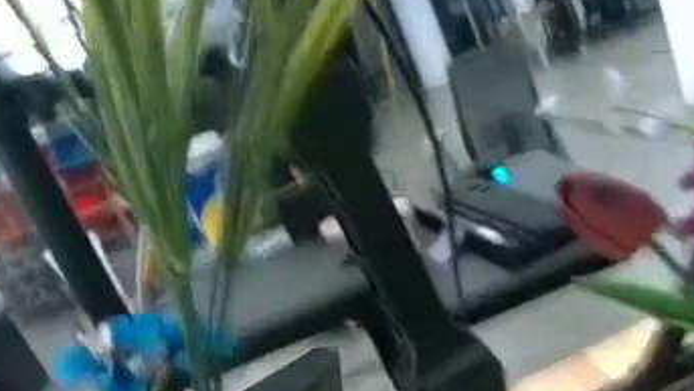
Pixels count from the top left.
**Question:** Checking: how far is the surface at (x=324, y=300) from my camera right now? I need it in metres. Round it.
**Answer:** about 0.83 m

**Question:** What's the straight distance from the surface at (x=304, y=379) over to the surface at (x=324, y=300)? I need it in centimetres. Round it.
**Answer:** about 75 cm

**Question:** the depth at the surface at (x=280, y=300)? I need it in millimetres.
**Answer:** about 887 mm

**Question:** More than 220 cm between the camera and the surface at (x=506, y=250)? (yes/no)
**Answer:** no

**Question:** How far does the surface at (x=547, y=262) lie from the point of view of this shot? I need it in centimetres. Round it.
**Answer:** about 86 cm

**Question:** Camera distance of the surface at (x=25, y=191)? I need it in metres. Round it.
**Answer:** about 0.85 m

